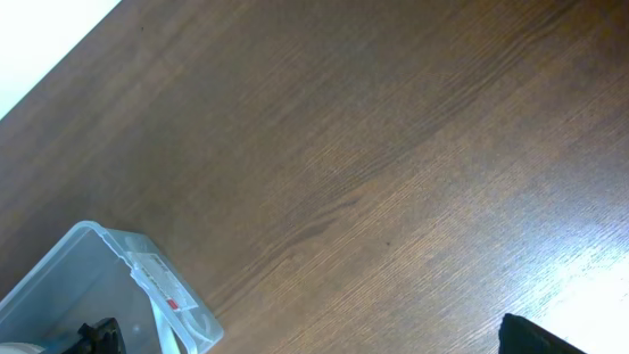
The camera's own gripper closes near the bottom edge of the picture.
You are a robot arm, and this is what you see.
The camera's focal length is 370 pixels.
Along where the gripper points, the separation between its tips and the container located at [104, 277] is 308 millimetres.
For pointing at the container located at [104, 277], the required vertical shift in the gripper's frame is down.
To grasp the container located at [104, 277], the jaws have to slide left.
